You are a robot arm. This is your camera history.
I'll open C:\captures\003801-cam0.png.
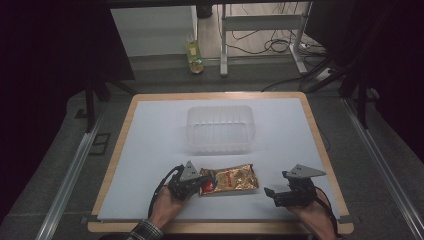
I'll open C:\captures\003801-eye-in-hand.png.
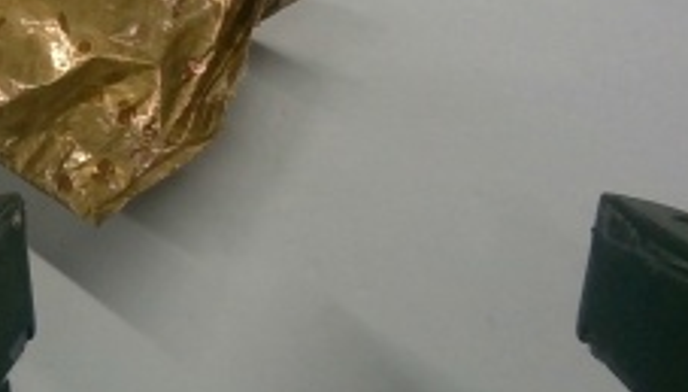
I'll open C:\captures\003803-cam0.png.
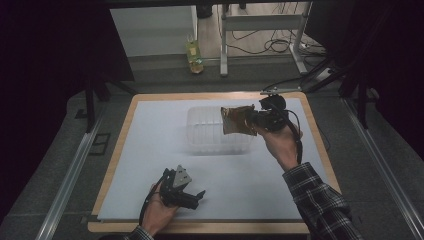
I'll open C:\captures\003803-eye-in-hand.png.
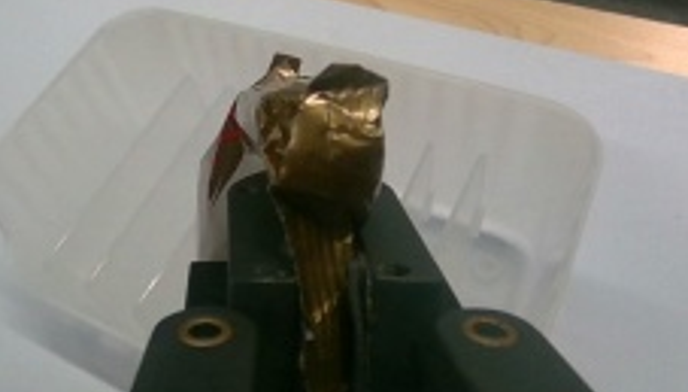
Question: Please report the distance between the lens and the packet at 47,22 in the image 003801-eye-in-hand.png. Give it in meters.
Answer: 0.155

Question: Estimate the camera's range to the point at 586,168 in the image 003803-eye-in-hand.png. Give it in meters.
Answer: 0.258

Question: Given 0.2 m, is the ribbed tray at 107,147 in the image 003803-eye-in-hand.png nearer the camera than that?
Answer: No

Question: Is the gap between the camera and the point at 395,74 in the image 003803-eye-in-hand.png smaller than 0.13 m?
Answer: No

